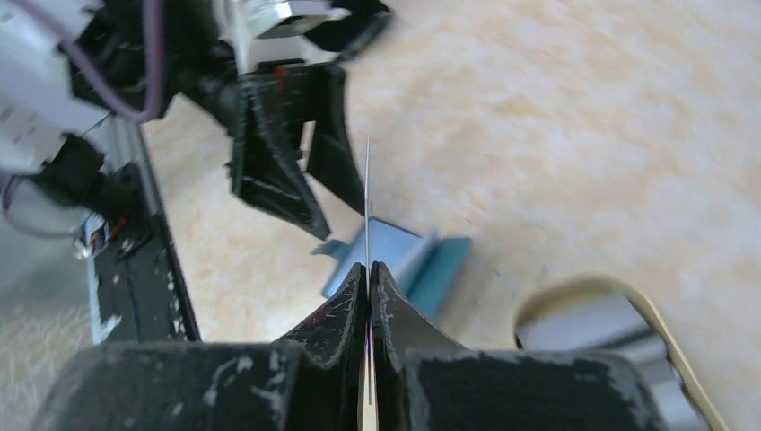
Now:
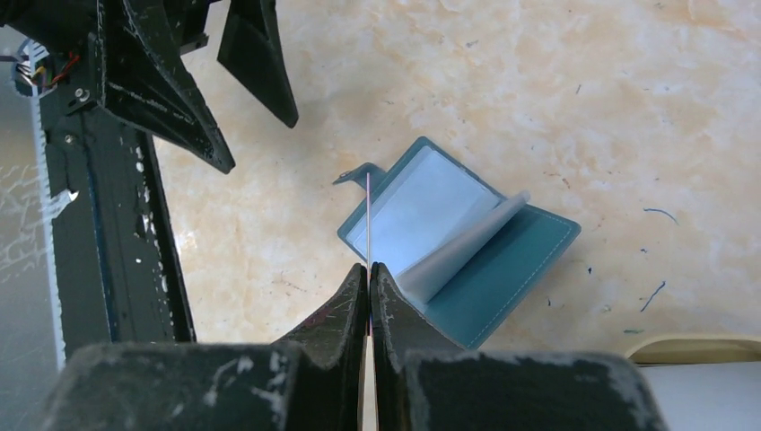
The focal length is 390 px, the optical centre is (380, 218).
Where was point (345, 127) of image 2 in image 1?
hidden
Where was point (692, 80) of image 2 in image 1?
[527, 143]
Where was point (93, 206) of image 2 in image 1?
[135, 324]
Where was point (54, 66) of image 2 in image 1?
[104, 233]
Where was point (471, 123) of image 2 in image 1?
[400, 200]
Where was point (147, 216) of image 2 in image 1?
[177, 320]
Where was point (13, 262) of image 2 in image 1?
hidden
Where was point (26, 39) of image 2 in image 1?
[86, 219]
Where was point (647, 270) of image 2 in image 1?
[532, 262]
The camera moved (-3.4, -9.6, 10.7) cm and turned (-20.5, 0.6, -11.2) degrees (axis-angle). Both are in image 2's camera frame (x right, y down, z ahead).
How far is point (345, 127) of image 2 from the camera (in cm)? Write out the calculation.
Same point in image 1: hidden, so can't triangulate
Depth: about 33.2 cm
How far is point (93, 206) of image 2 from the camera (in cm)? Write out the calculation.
Same point in image 1: (135, 324)
Lens distortion: small
Corrected for the turn = (135, 324) rotated by (20.5, -0.6, 11.2) degrees = (130, 133)
Parallax in y = 133 - 206 = -73 px
Pixels from centre = 133 - 218 = -85 px
Depth = (focal length * move down - pixels from centre * move ahead) / parallax = (390 * (-9.6) - (-85) * 10.7) / (-73) = (-3744 - (-909.5)) / (-73) = -2834.5 / (-73) = 38.8 cm
